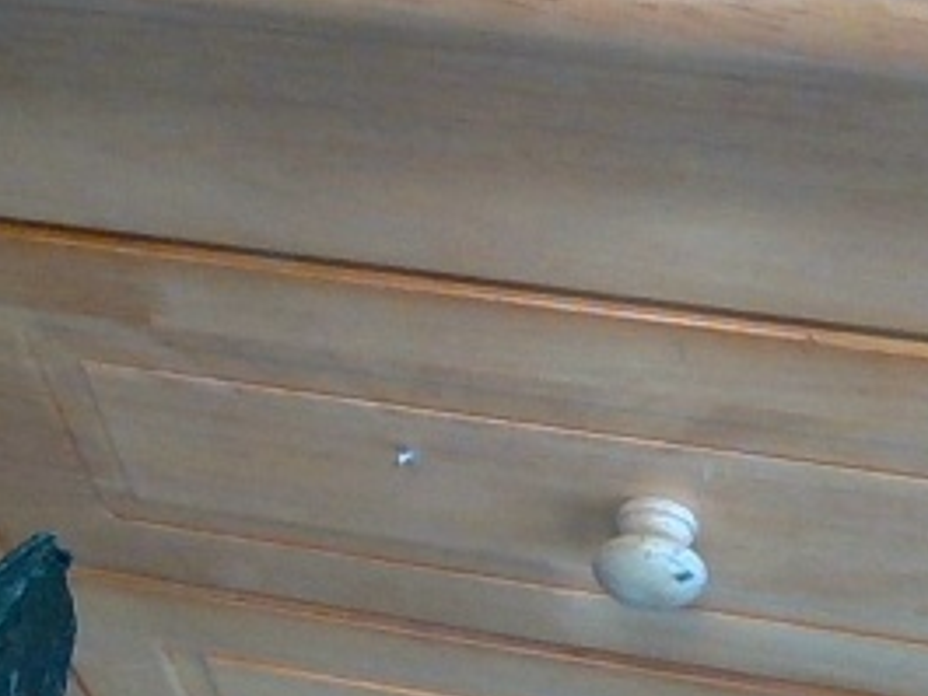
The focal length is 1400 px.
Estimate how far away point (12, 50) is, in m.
0.248
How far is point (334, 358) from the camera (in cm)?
29.8
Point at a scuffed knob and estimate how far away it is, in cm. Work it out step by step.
Position in the image: (649, 564)
Edge pixels: (649, 498), (649, 606)
Size in pixels = 606 - 498 = 108 px
True size: about 2.4 cm
Distance = focal length * true size / size in pixels = 1400 * 2.4 / 108 = 31.1 cm
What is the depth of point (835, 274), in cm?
25.0
